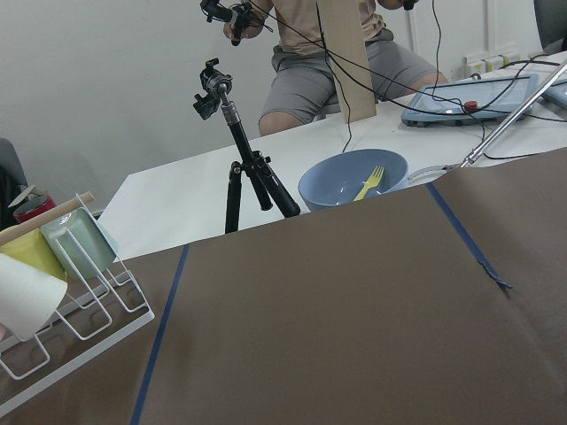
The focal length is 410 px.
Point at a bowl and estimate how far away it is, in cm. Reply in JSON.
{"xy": [331, 183], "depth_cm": 80.1}
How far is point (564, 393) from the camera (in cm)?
32.8
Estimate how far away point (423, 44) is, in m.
2.349
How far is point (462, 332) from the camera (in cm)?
40.1
